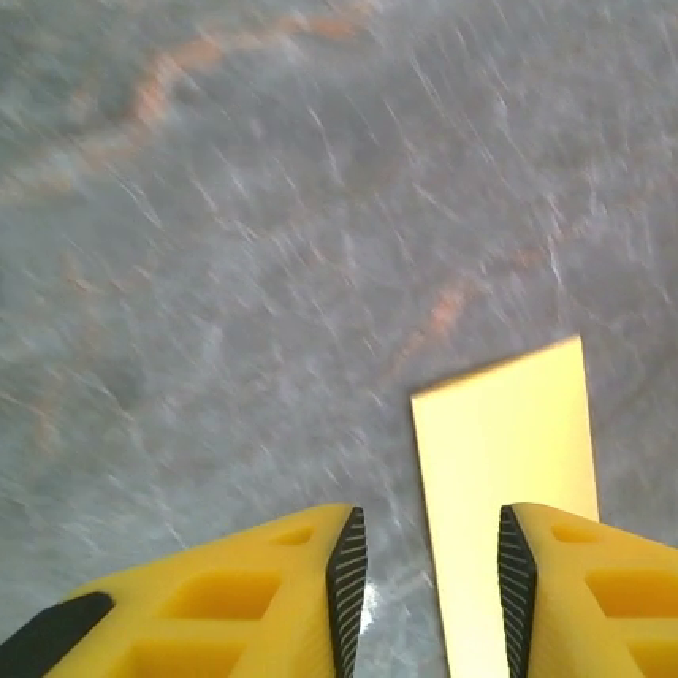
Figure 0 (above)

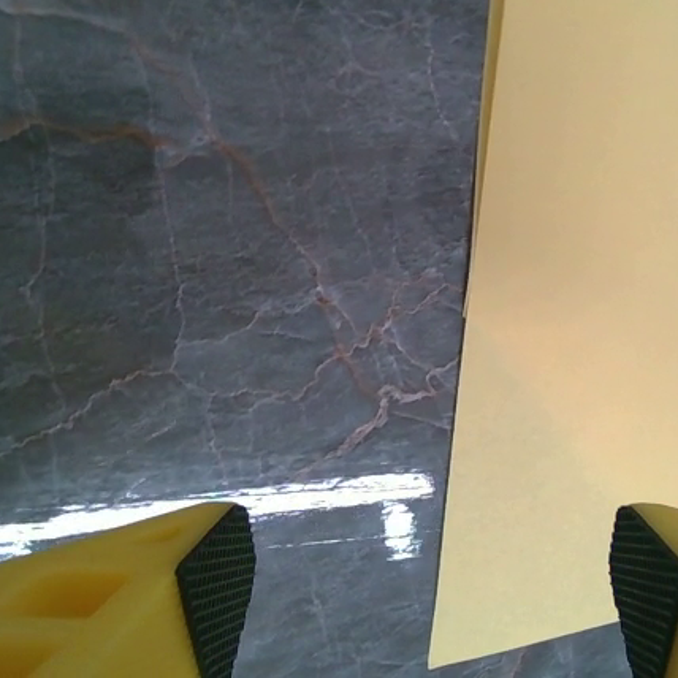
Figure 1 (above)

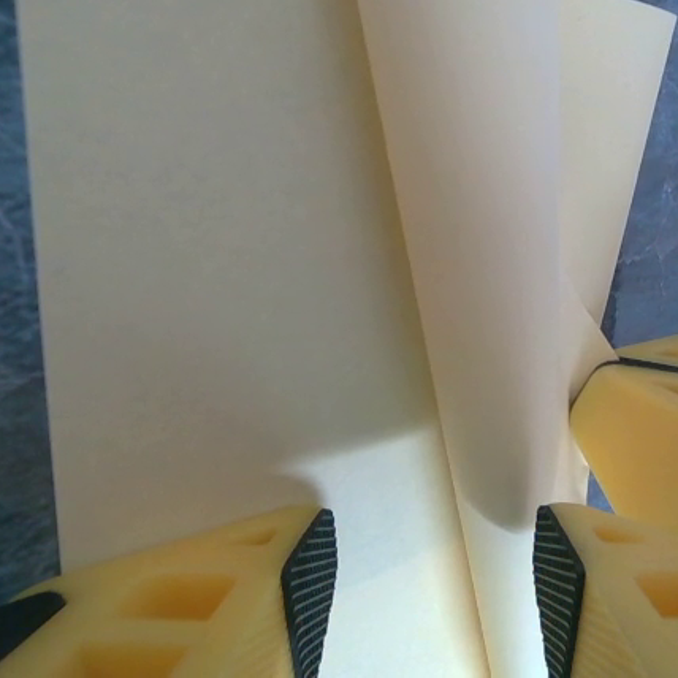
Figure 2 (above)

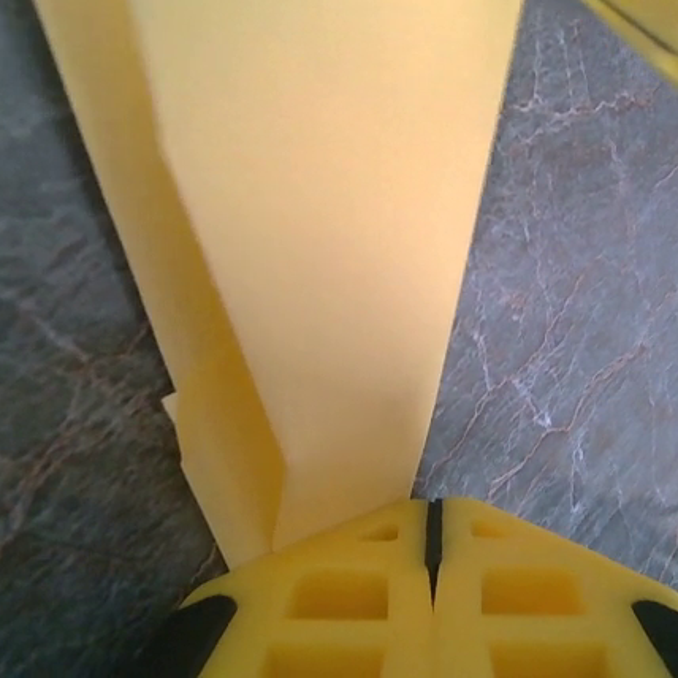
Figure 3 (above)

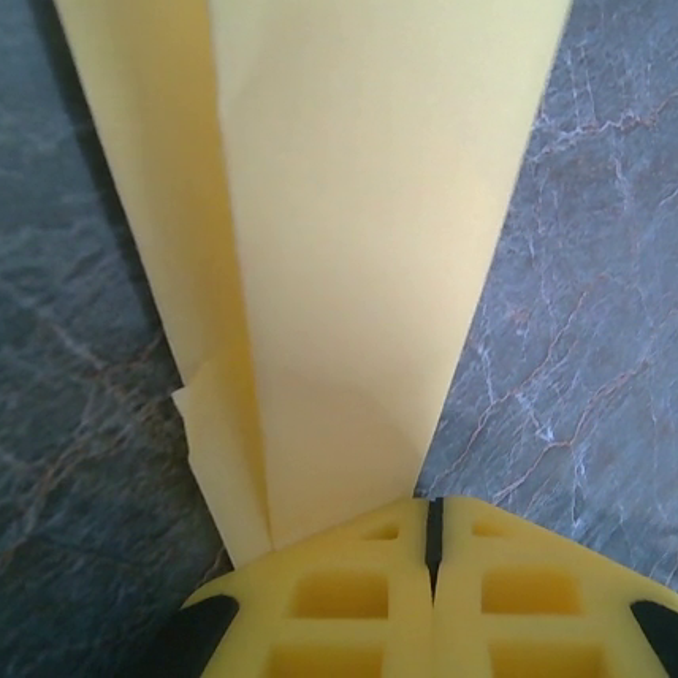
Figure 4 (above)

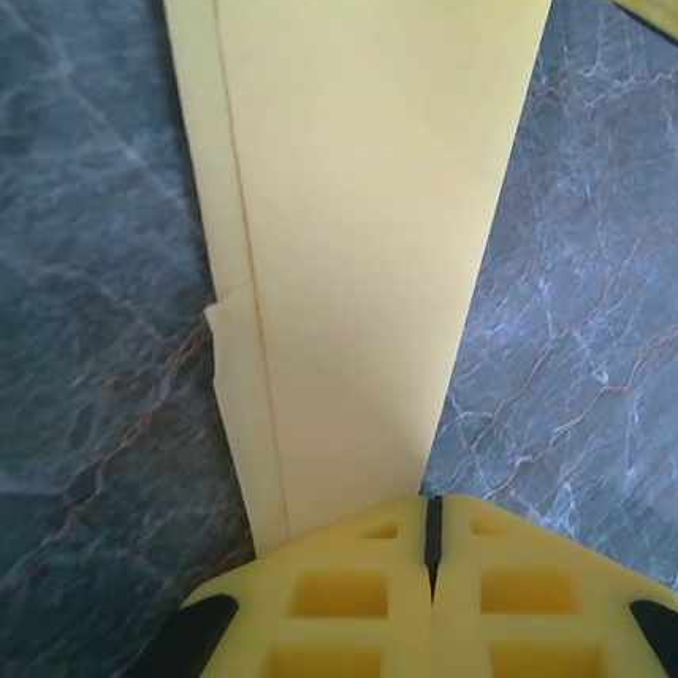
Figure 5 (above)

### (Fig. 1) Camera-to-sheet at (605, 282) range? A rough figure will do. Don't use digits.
Seventeen centimetres.

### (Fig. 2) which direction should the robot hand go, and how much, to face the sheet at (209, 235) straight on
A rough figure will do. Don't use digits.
Two centimetres left, five centimetres up.

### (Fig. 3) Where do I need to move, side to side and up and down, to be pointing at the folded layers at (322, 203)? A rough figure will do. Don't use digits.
One centimetre left, five centimetres up.

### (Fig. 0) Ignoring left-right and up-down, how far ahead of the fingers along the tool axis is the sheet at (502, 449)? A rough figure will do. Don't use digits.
Twelve centimetres.

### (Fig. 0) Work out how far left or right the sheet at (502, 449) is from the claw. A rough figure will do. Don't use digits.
Three centimetres right.

